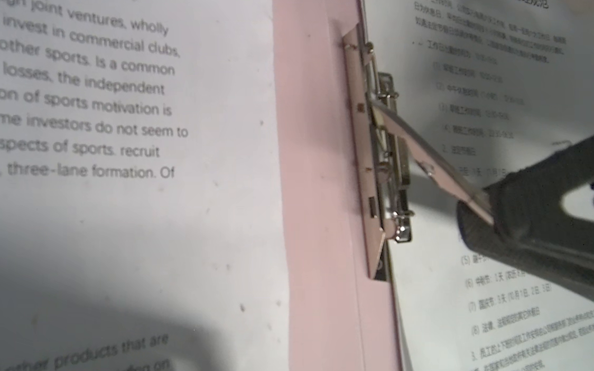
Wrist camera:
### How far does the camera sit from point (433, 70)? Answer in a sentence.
It's about 19.2 centimetres away.

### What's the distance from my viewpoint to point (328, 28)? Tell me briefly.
Roughly 15.2 centimetres.

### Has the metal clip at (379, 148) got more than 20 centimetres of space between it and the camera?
no

